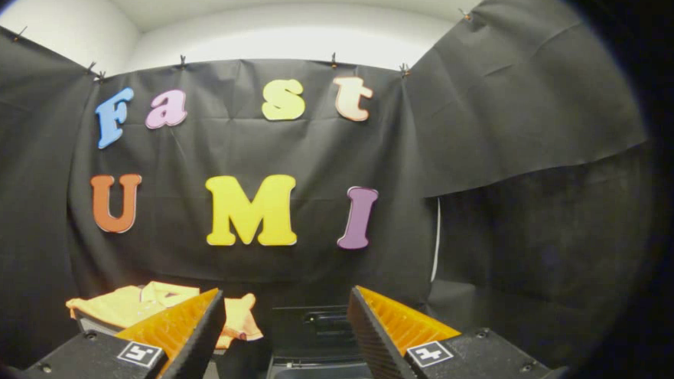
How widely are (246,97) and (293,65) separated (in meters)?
0.317

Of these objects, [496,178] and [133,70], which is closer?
[496,178]

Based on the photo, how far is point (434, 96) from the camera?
921mm

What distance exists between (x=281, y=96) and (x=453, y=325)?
1381 millimetres

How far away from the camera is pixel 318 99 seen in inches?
42.65

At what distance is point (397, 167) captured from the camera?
1100 mm

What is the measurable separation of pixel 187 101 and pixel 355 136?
808 millimetres

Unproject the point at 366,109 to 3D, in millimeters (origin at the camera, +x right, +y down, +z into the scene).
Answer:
(150, -434, 1112)

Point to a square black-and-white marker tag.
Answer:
[139,354]

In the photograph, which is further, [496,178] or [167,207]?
[167,207]

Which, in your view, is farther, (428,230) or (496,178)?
(428,230)

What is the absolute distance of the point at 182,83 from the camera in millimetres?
936

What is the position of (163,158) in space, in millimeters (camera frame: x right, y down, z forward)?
(-747, -167, 875)

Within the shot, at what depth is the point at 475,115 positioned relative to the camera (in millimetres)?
699

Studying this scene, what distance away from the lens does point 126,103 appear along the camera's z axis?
0.831 meters

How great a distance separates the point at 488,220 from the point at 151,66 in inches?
72.33

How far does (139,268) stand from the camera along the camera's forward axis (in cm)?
78.1

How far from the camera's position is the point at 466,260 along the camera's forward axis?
2.748 ft
